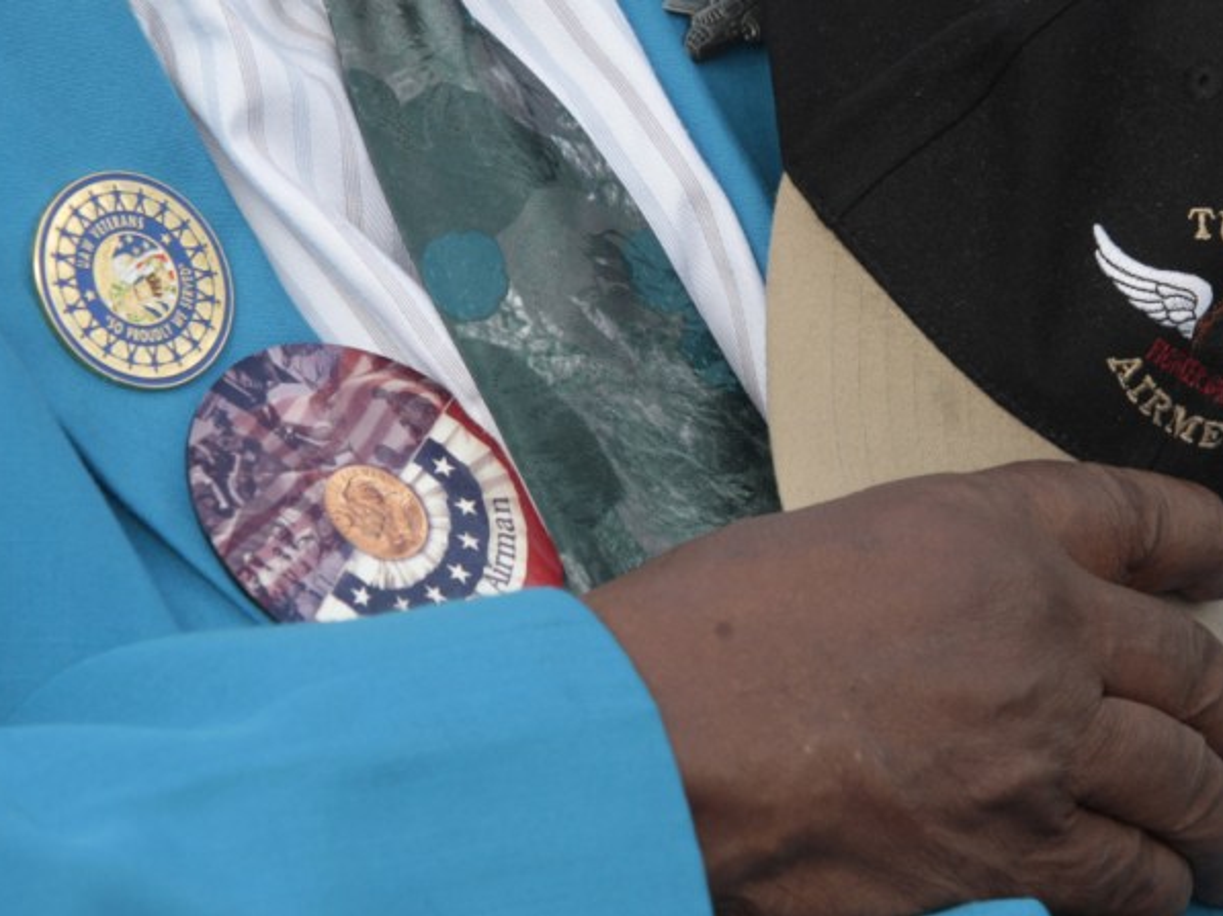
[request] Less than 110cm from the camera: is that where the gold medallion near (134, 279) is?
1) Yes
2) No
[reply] 1
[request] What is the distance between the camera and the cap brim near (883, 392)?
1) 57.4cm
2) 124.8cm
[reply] 1
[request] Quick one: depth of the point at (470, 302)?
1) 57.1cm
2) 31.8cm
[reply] 1
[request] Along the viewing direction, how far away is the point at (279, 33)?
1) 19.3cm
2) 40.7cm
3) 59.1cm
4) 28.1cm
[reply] 3
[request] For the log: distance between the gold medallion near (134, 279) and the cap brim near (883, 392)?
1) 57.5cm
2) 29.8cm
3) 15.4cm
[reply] 3
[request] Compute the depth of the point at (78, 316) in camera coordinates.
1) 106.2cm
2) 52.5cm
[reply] 2
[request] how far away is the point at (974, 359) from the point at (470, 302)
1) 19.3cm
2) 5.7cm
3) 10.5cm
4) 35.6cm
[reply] 3
